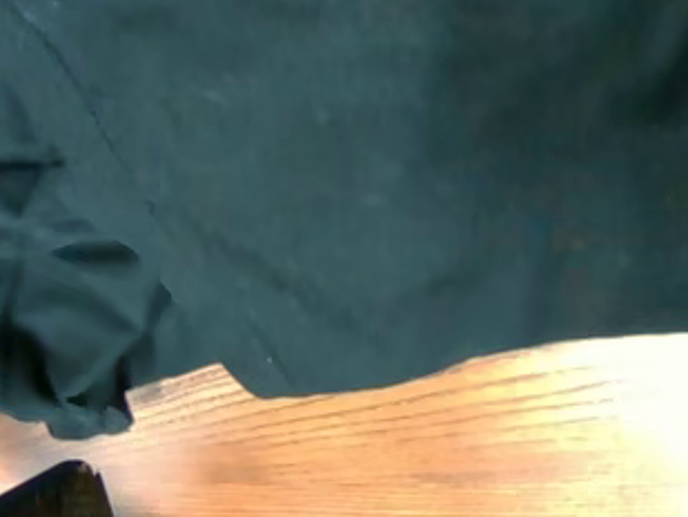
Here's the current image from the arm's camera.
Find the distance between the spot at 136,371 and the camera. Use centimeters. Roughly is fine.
Roughly 35cm
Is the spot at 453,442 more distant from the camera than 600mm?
No
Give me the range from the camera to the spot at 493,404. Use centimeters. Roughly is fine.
Roughly 27cm
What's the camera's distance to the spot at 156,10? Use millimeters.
Roughly 203mm
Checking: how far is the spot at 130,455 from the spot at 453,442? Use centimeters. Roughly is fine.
Roughly 24cm
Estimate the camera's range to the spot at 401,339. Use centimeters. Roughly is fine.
Roughly 24cm
